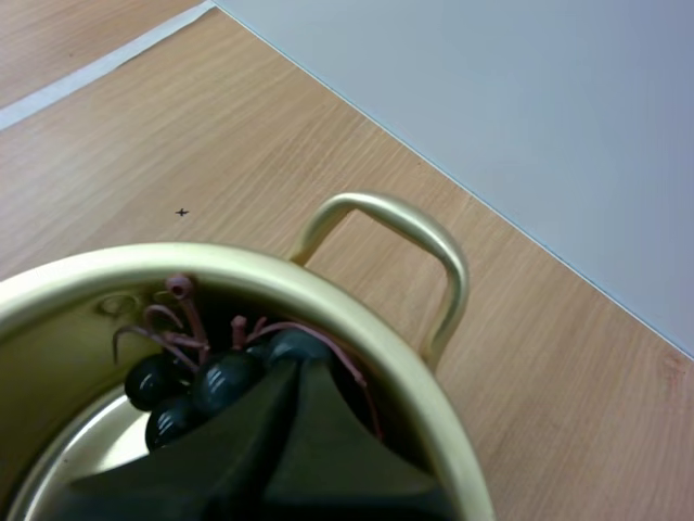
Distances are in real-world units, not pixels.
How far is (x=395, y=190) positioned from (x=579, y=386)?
0.433 feet

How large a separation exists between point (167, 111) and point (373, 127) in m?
0.115

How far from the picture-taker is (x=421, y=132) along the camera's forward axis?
247mm

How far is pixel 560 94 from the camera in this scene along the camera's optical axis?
0.915ft

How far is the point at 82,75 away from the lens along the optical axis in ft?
0.761

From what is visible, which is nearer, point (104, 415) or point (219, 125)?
point (104, 415)

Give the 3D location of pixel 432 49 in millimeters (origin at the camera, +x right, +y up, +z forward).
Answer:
(55, 144, 280)

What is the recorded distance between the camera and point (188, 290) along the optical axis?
12.0cm

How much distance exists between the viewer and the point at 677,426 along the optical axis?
194 mm

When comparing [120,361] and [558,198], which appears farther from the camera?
[558,198]

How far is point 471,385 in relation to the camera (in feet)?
0.620

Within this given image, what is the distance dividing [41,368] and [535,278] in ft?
0.695

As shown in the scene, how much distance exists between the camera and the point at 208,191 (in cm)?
21.2

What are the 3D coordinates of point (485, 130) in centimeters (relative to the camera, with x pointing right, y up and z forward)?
(8.3, 8.2, 25.5)

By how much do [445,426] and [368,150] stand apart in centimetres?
16.8

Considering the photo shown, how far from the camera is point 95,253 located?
0.121m

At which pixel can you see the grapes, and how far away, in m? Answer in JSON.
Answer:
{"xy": [219, 382], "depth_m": 0.108}

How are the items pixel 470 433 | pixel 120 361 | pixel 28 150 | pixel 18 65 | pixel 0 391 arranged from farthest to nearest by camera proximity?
pixel 18 65
pixel 28 150
pixel 470 433
pixel 120 361
pixel 0 391
